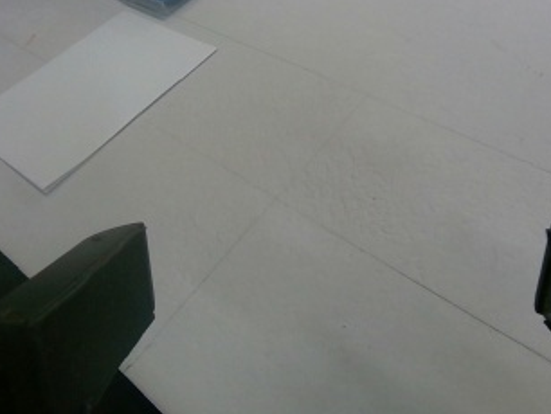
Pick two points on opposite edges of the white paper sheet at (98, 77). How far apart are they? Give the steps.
Real size ≈ 14.7 cm
Endpoints: (2, 159), (161, 25)
Apparent size = √((161 − 2)² + (159 − 25)²) = 208 px
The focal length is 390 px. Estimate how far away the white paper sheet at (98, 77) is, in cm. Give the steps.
Depth = focal length × real size / apparent size = 390 × 14.7 / 208 = 27.6 cm
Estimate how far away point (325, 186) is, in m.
0.21
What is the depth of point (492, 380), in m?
0.16
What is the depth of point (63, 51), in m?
0.30
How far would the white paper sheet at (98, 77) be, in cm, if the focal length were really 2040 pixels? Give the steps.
Depth = focal length × real size / apparent size = 2040 × 14.7 / 208 = 144.2 cm
